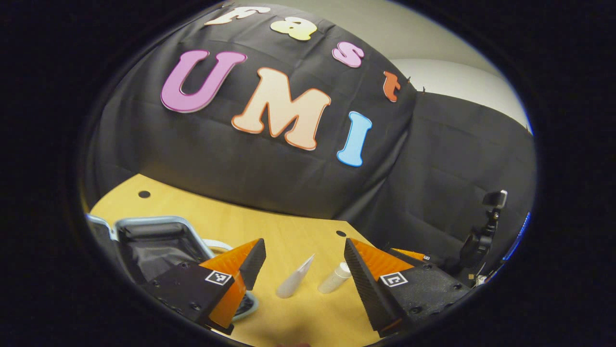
How distant is the spot at [334, 180] from the spot at [384, 270] (centimetres)? Reply in plain English.
I'd say 62 cm.
Compare the spot at [334, 180] with the spot at [212, 120]: which one is closer to the camera? Reply in plain English.
Looks like the spot at [212, 120].
Determine the distance from the spot at [360, 193] to the spot at [305, 206]. Report lengths in centimetres. Reply in plain English.
Roughly 33 cm.
is the spot at [427, 250] further away than 39 cm from cam
yes
Find the depth of the spot at [420, 126]. Report lengths in centimetres. Reply in plain English.
Roughly 80 cm from the viewpoint.
What's the distance to the spot at [360, 193] from the camera position (centimetres)? Reply in plain English.
Estimated at 82 cm.
Estimate depth: the spot at [305, 206]. Report lengths in centimetres. Reply in plain English.
Around 68 cm.
